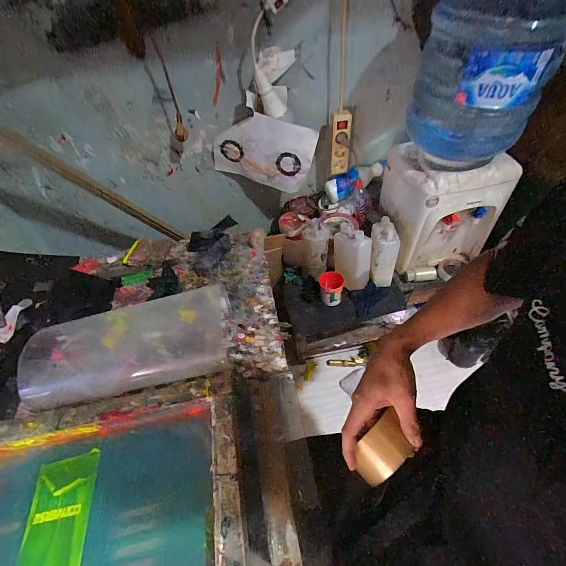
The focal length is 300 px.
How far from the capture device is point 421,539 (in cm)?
36.2

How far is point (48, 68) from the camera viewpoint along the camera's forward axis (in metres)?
0.66

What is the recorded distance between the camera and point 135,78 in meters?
0.69

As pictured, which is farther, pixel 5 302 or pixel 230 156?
pixel 230 156

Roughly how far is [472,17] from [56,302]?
102.0cm

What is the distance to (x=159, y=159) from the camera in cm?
87.1

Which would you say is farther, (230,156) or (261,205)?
(261,205)

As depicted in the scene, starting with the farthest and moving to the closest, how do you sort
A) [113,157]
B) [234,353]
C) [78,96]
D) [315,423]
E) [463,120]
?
[315,423] → [113,157] → [78,96] → [463,120] → [234,353]

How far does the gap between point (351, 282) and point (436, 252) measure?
30.4 cm

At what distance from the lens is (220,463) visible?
0.40 meters

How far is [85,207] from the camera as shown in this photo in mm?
928

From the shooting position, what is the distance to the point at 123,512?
1.338ft

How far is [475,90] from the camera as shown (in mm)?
604

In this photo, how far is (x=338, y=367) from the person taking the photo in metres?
1.13

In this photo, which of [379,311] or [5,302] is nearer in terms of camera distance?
[5,302]

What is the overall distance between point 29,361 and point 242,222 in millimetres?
787

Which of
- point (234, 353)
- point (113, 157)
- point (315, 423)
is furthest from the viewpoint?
point (315, 423)

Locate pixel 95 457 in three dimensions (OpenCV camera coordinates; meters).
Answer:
(-0.278, 0.259, 0.452)

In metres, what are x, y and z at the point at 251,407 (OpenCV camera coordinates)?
(-0.050, 0.198, 0.485)

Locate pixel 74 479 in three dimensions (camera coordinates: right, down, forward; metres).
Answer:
(-0.296, 0.279, 0.432)

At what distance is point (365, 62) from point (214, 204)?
61.6 centimetres

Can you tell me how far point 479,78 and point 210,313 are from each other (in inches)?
27.39

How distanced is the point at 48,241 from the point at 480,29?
4.135 feet
